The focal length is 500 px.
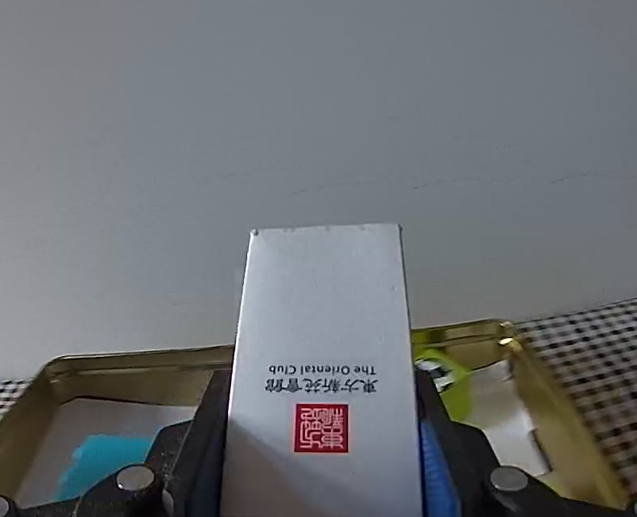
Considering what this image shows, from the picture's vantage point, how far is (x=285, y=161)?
29.1 centimetres

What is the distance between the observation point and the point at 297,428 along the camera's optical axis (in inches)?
4.00

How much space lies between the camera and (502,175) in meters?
0.303

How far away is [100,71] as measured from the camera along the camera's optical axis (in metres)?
0.264

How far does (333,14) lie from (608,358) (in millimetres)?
274

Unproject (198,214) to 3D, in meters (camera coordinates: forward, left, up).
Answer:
(0.298, 0.074, 0.027)

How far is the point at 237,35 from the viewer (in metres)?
0.264

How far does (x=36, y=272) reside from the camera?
0.304 metres

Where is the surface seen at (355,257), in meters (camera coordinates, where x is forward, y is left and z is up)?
(0.126, -0.009, 0.000)

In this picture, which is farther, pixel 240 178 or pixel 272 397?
pixel 240 178

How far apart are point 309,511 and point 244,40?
0.252 metres

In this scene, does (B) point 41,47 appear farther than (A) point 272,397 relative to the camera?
Yes

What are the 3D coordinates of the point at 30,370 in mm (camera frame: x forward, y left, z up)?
(328, 222, -86)

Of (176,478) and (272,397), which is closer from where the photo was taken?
(176,478)

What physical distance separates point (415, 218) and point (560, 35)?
15.9 centimetres

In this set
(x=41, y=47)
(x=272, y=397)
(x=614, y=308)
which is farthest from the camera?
(x=614, y=308)

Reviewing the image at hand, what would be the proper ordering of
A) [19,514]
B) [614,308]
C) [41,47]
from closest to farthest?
[19,514] → [41,47] → [614,308]

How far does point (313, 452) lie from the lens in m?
0.098

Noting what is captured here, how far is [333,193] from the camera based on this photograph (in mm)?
300

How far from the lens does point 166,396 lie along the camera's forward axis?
0.272 metres

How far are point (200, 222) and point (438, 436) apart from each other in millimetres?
237

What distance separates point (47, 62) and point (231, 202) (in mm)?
151

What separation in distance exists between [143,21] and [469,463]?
0.281m
